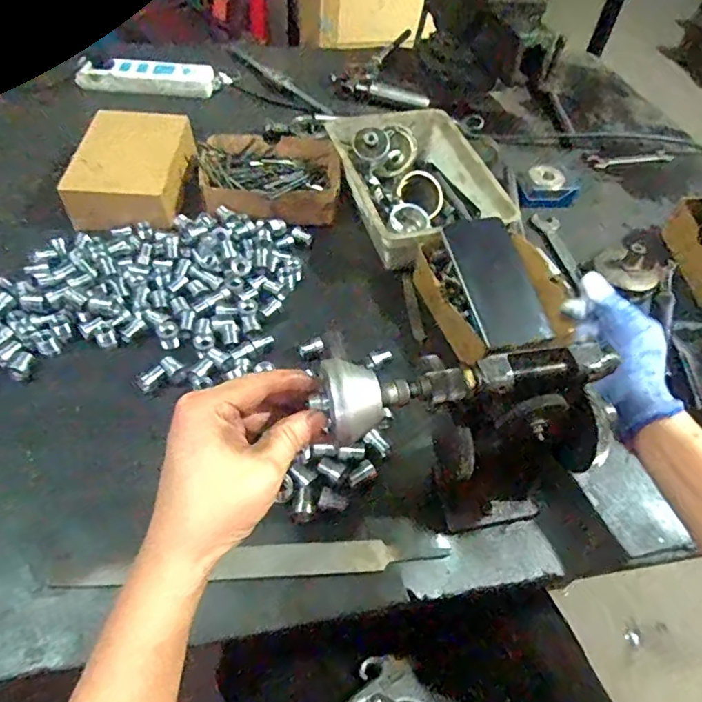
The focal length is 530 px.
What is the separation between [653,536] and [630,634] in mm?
675

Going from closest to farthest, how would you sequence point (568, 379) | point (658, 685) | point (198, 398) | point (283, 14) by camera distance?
point (198, 398) → point (568, 379) → point (658, 685) → point (283, 14)

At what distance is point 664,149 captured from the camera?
2.842 feet

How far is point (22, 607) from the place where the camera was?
38.4cm

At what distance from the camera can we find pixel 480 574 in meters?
0.434

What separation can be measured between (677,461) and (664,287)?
31.3cm

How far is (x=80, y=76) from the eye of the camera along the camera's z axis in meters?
0.834

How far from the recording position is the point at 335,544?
1.410 ft

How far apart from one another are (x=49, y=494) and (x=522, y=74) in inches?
38.14

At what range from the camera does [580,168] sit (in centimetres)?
83.0

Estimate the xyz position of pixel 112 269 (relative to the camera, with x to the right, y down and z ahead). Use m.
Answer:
(-0.258, -0.088, 0.579)

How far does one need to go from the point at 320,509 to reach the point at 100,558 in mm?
172

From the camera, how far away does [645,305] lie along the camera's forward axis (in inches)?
24.83

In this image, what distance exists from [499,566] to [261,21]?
207.5cm

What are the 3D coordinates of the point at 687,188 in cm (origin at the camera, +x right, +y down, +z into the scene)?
(52.4, -25.3, 83.2)

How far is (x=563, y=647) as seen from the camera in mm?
539

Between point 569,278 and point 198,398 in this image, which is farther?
point 569,278

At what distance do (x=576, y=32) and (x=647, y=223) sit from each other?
2.932ft

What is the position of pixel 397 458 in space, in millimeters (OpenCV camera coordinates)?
(41, 95, 468)

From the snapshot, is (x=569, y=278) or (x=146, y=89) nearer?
(x=569, y=278)

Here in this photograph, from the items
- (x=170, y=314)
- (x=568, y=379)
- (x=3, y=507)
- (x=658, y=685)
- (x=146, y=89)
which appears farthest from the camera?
(x=658, y=685)

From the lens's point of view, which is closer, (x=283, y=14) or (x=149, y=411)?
(x=149, y=411)

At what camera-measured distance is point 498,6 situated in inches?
35.67
